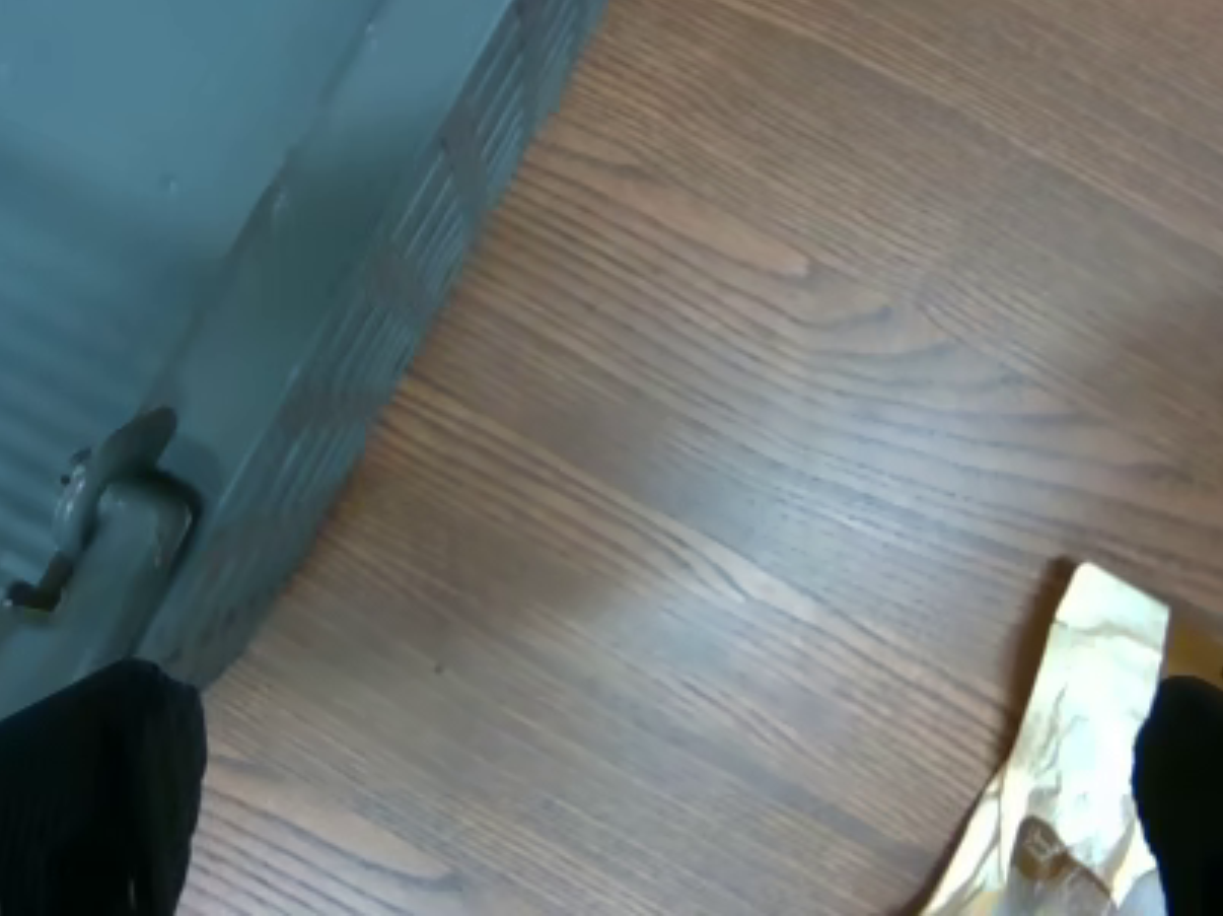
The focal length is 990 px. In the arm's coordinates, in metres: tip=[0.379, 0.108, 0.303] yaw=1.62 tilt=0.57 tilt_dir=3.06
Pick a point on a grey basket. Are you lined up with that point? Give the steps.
Grey basket: pixel (47, 217)
Spot straight below the gripper: (596, 534)
Offset right in the picture ≈ -0.221 m
Offset up in the picture ≈ 0.124 m
Picture right, in the arm's axes = (cos(yaw), sin(yaw)) = (cos(1.62), sin(1.62)) = (-0.049, 0.999)
Picture up, in the arm's axes = (-sin(yaw), cos(yaw)) = (-0.999, -0.049)
Move = offset right · picture right + offset up · picture up = -0.221 · (-0.049, 0.999) + 0.124 · (-0.999, -0.049) = (-0.113, -0.227) m
Goal = tip + move = (0.379, 0.108) + (-0.113, -0.227) = (0.266, -0.119) m
Length of the move = √((-0.113)² + (-0.227)²) = 0.254 m
Lined up (within 0.02 m)? 0.254 ≥ 0.02, so no
